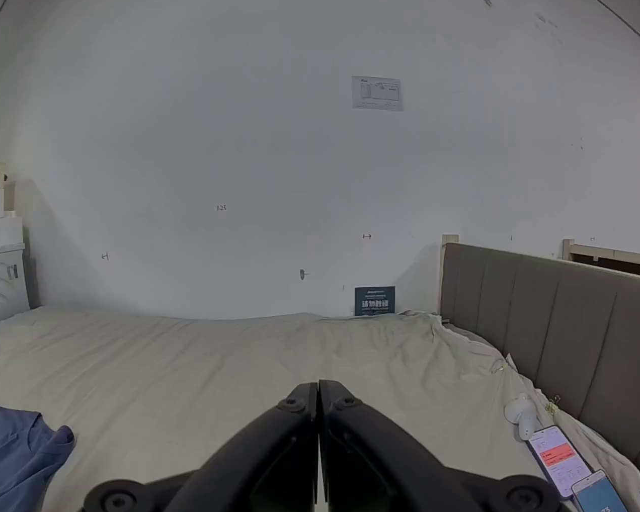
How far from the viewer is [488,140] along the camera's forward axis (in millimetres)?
1141

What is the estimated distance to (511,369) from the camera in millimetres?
545

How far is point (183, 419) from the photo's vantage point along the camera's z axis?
1.546 ft

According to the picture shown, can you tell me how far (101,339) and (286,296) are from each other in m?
0.756

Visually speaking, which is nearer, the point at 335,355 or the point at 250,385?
the point at 250,385

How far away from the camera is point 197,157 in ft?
3.675

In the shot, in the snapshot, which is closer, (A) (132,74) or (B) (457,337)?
(B) (457,337)

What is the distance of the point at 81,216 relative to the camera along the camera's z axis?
1.122 metres

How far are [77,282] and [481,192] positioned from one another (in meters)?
2.075

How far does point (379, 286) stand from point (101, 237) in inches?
52.87

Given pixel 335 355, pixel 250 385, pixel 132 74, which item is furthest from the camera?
pixel 132 74

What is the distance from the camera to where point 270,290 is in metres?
1.186

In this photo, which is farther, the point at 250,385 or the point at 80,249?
the point at 80,249

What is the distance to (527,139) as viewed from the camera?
3.733 ft

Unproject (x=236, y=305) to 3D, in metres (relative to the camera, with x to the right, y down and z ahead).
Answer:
(-0.359, 0.212, 1.186)

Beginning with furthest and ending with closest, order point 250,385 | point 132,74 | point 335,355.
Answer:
point 132,74 > point 335,355 > point 250,385

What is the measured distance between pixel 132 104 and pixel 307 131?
889 mm

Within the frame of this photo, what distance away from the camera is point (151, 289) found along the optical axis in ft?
3.835

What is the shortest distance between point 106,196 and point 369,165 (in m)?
1.240

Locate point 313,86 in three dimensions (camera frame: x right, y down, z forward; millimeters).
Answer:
(-31, -735, 1102)

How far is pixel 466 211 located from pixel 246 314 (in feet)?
3.535

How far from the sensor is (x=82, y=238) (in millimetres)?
1134

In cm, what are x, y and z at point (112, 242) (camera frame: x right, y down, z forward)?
(-99.4, -6.7, 114.3)
